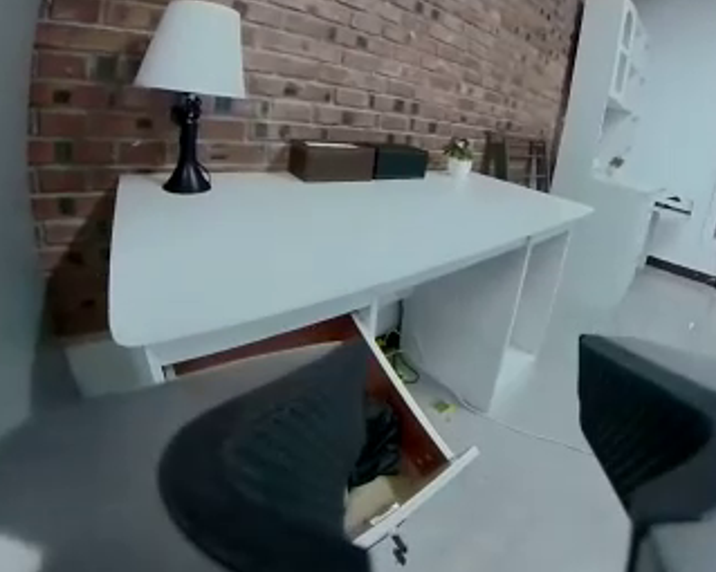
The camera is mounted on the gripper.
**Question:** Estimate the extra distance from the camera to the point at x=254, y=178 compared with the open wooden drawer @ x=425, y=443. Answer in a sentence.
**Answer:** From the camera, the point at x=254, y=178 is more distant than the open wooden drawer @ x=425, y=443 by 332 mm.

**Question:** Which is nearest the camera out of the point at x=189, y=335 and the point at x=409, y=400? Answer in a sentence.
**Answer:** Of the point at x=189, y=335 and the point at x=409, y=400, the shallower in depth is the point at x=189, y=335.

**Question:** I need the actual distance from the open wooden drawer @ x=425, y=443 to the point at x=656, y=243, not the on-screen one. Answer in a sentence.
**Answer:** From the open wooden drawer @ x=425, y=443 to the point at x=656, y=243 it is 2841 mm.

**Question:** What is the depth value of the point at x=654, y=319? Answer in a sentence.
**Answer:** The camera is separated from the point at x=654, y=319 by 1549 mm.

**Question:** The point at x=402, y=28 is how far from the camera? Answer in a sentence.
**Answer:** The distance from the camera to the point at x=402, y=28 is 869 mm.

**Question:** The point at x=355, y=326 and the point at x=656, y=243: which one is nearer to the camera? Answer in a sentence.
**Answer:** Of the point at x=355, y=326 and the point at x=656, y=243, the shallower in depth is the point at x=355, y=326.

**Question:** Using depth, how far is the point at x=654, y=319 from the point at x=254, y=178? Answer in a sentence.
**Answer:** The distance separating the point at x=654, y=319 and the point at x=254, y=178 is roughly 2148 mm.

